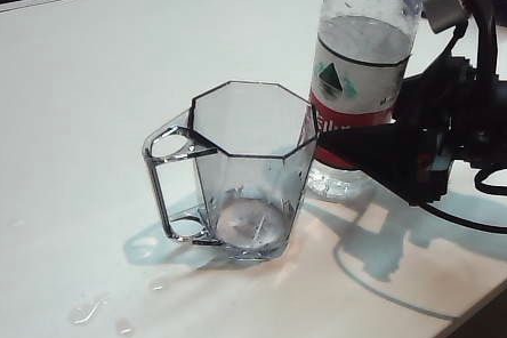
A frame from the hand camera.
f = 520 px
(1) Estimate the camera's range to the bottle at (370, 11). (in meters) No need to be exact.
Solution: 0.31 m
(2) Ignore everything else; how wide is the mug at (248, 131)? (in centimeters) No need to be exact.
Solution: 10 cm
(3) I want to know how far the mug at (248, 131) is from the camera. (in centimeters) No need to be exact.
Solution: 35 cm
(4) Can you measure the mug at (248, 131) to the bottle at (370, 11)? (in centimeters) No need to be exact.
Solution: 11 cm
